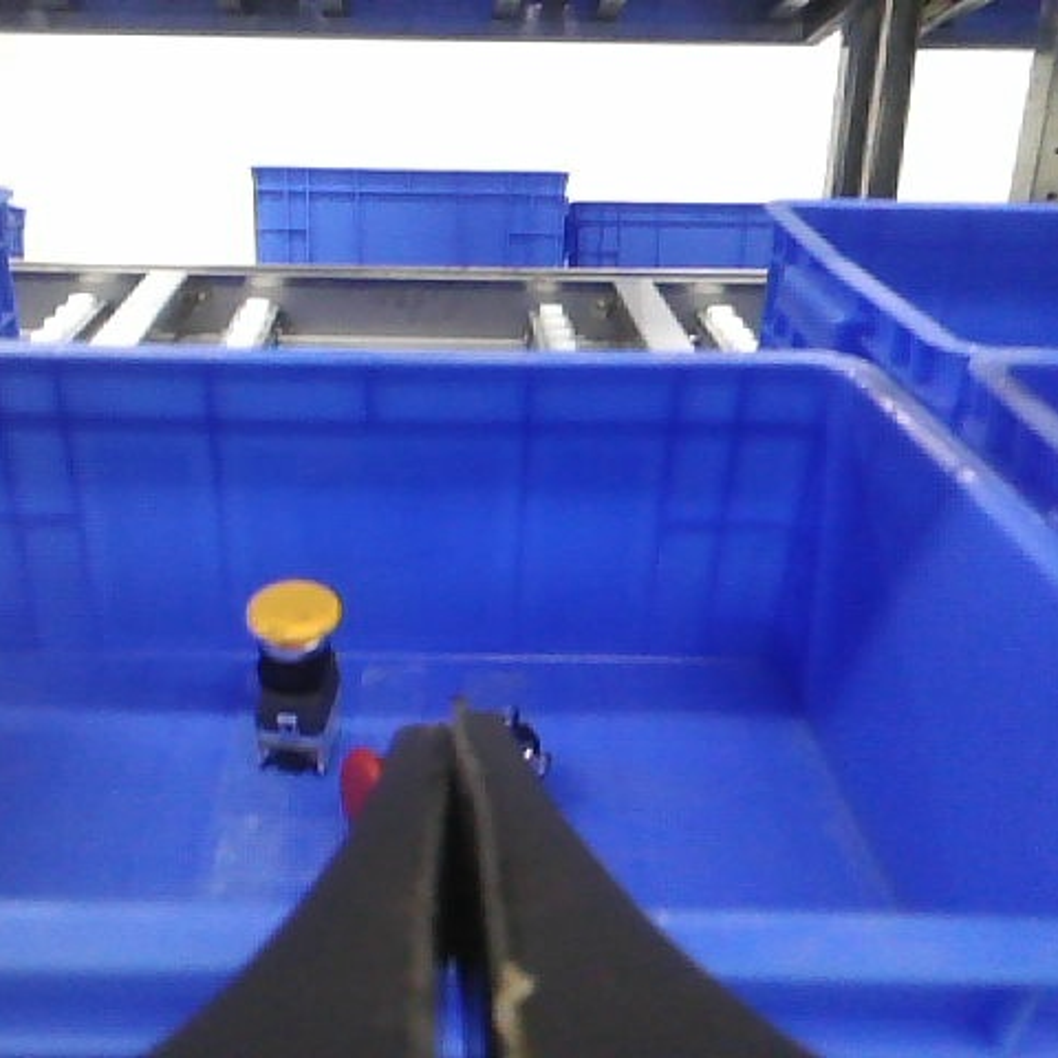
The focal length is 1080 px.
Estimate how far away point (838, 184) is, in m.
1.752
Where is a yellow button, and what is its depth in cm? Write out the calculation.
Position in the image: (294, 616)
Opposite edges: (247, 614), (340, 614)
Size in pixels = 340 - 247 = 93 px
True size ≈ 3.7 cm
Depth = focal length * true size / size in pixels = 1080 * 3.7 / 93 = 43.0 cm
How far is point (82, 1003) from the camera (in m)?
0.198
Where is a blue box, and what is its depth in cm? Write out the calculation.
Position in the image: (318, 214)
Opposite edges: (256, 215), (562, 220)
Size in pixels = sqrt((562 - 256)^2 + (220 - 215)^2) = 306 px
True size ≈ 42.2 cm
Depth = focal length * true size / size in pixels = 1080 * 42.2 / 306 = 148.9 cm
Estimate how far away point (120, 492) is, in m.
0.490
